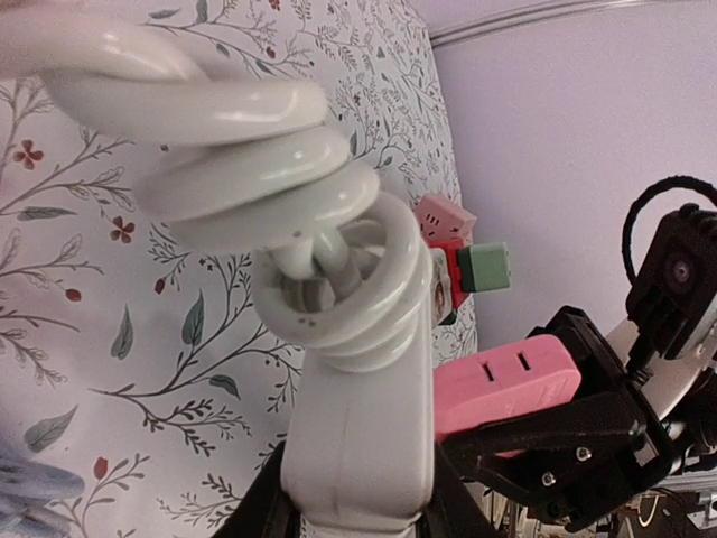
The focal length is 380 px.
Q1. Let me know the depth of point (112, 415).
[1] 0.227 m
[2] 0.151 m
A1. [2]

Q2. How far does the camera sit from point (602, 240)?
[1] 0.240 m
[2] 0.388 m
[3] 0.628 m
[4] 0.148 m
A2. [3]

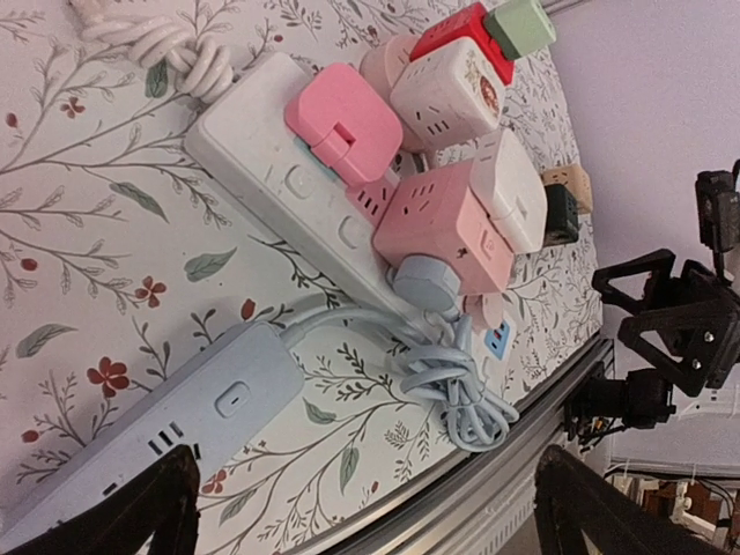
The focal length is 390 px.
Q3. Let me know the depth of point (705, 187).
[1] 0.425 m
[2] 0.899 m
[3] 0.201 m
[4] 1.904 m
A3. [3]

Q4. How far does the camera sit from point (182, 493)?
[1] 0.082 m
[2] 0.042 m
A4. [1]

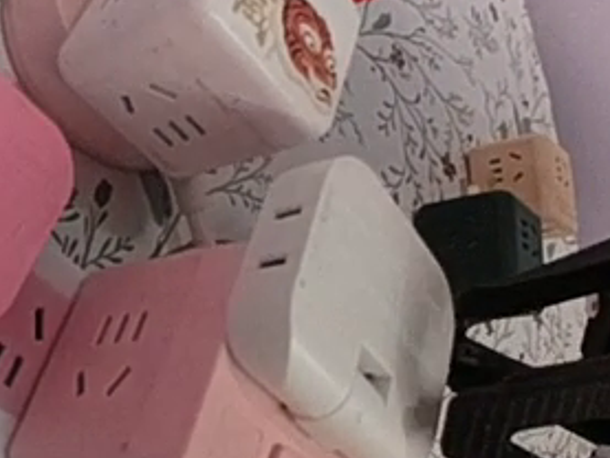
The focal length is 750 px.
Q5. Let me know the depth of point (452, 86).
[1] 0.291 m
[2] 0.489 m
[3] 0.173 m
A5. [2]

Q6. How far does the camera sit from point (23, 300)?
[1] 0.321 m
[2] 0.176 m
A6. [2]

